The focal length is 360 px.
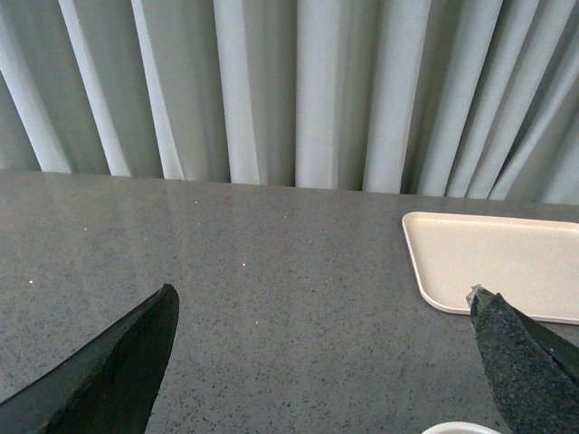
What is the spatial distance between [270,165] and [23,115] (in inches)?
18.83

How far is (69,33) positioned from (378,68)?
0.503 meters

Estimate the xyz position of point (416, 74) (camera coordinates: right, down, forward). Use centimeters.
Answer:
(20.0, -23.2, 56.3)

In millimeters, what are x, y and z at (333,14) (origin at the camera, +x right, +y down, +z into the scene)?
(65, -305, 523)

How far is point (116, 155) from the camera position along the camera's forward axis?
714 mm

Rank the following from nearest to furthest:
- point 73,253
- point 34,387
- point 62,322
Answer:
point 34,387
point 62,322
point 73,253

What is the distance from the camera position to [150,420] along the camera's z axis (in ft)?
1.012

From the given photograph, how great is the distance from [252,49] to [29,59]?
404 mm

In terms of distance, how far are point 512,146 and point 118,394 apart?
2.389 ft

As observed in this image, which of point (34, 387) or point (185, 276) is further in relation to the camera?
point (185, 276)

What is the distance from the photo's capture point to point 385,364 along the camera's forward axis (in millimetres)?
361

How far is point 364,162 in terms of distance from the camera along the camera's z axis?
2.306 feet

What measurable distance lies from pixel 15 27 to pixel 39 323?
0.510 m

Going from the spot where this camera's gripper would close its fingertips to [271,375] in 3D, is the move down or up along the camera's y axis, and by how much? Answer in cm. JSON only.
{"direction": "down", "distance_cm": 12.7}

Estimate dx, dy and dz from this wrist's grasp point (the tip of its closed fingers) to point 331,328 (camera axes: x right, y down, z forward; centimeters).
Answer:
(3.8, 9.6, 29.8)

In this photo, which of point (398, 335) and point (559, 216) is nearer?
point (398, 335)

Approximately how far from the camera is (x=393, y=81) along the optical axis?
0.573 meters

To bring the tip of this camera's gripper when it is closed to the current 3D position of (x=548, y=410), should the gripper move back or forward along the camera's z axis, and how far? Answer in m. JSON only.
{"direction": "back", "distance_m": 0.029}

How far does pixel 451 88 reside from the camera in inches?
22.57

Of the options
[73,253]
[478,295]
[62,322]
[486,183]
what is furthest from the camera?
[486,183]

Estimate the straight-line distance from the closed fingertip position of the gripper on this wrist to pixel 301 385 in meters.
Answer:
0.273

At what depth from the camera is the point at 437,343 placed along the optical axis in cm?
38.4

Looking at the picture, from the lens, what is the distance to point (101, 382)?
0.217 feet

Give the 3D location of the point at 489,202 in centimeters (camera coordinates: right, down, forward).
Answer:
(37.0, -3.8, 66.1)

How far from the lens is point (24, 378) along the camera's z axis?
1.126 feet

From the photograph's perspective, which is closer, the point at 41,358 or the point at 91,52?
the point at 41,358

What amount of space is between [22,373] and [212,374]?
18.4cm
